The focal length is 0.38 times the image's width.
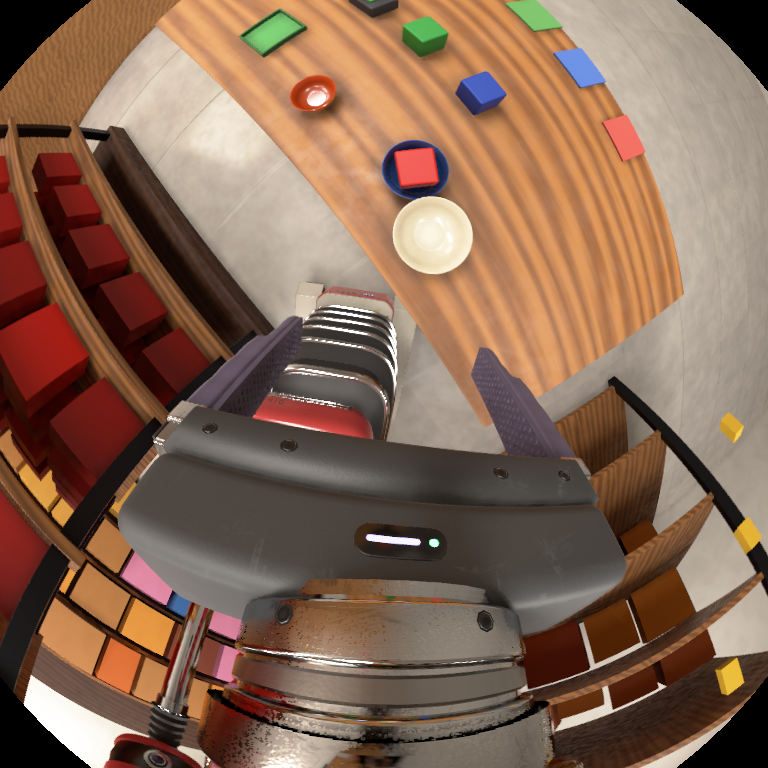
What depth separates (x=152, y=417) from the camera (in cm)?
60.7

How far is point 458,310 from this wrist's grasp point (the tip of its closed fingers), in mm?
332

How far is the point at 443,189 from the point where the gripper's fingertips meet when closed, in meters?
0.36

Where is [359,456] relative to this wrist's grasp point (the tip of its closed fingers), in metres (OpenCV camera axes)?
(-0.011, 0.046, -0.133)

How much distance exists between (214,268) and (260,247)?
236 millimetres

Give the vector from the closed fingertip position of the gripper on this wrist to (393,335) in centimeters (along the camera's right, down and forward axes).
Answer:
(2.8, -13.8, 77.3)

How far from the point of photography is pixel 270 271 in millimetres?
1195

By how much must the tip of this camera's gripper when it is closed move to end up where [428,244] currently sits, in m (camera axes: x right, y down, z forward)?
(0.068, -0.201, 0.229)

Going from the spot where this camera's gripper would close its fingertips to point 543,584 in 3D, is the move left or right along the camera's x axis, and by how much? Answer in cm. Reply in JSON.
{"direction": "right", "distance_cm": 2.9}

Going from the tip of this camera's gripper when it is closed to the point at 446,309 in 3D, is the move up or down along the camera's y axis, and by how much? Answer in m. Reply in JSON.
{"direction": "up", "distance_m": 0.104}

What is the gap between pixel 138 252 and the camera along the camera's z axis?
748mm

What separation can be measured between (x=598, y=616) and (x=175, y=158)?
3632 millimetres

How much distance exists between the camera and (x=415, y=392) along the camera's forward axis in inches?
58.29

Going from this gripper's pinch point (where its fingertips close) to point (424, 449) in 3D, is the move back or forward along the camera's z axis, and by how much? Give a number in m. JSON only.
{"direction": "back", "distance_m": 0.127}

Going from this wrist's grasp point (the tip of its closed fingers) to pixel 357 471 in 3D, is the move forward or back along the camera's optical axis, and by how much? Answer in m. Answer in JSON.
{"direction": "back", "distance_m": 0.138}

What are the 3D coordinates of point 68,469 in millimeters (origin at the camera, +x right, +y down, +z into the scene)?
(-909, 246, 451)

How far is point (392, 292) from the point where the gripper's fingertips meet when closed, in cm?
109.9

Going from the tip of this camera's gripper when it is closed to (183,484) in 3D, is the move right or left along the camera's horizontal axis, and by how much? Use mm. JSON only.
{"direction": "left", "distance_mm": 49}

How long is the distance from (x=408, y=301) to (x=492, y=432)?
1.32 metres

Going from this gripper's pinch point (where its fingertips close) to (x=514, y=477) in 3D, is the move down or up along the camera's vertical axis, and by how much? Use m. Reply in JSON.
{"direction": "down", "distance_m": 0.054}
